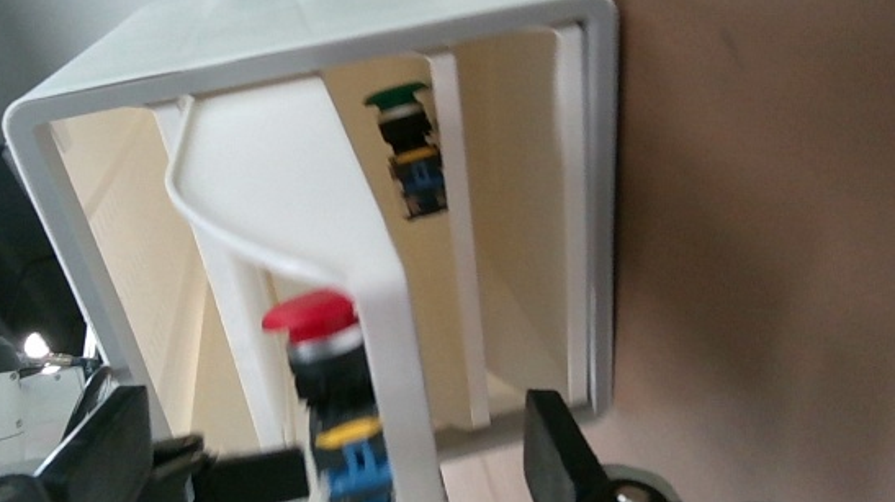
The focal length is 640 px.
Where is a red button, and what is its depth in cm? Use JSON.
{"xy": [313, 318], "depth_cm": 20.5}
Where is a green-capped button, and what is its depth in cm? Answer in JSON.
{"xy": [396, 98], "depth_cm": 36.3}
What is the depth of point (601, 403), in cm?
41.4
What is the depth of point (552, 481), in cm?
12.4
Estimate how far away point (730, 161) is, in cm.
25.1
